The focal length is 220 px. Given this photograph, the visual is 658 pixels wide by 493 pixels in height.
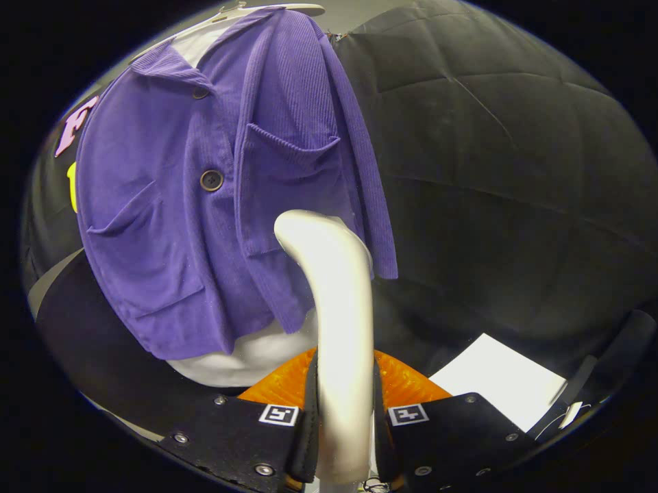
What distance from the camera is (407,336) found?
0.73m

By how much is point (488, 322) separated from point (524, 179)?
17.20 inches

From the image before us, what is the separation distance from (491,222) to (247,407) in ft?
1.88

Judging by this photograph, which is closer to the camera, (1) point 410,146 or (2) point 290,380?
(2) point 290,380

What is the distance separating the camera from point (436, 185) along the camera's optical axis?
549mm

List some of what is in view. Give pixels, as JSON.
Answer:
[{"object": "white garment", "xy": [242, 359]}, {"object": "pale hanger", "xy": [307, 9]}, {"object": "garment steamer", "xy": [338, 301]}, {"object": "purple corduroy button-front jacket", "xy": [208, 205]}, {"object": "dark desk", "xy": [98, 356]}]

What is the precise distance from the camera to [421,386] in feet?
0.27

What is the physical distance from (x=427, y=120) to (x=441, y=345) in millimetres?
803

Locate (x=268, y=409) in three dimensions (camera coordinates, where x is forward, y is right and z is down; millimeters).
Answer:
(62, -25, 71)

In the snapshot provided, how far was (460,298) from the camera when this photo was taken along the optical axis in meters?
0.56

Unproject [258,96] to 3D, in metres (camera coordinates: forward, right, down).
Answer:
(0.138, -0.060, -0.143)

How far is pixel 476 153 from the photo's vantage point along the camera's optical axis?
407 mm

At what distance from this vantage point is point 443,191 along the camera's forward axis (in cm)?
53.1

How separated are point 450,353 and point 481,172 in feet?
2.02

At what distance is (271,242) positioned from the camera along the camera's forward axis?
17.4cm

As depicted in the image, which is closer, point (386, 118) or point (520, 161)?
point (520, 161)

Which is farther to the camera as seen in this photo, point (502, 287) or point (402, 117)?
point (402, 117)

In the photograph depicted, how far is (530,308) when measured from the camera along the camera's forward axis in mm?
360
